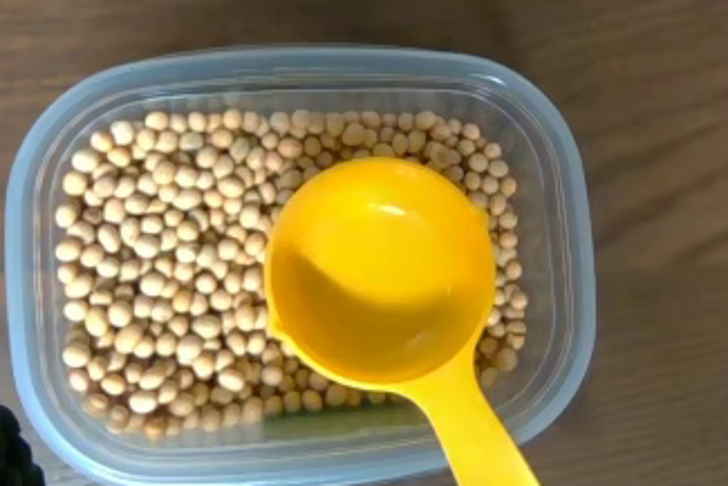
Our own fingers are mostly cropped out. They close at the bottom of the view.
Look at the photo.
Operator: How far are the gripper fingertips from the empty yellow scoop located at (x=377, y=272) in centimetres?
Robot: Around 11.8 centimeters.
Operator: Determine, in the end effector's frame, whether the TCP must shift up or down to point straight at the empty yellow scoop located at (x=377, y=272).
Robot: Down.
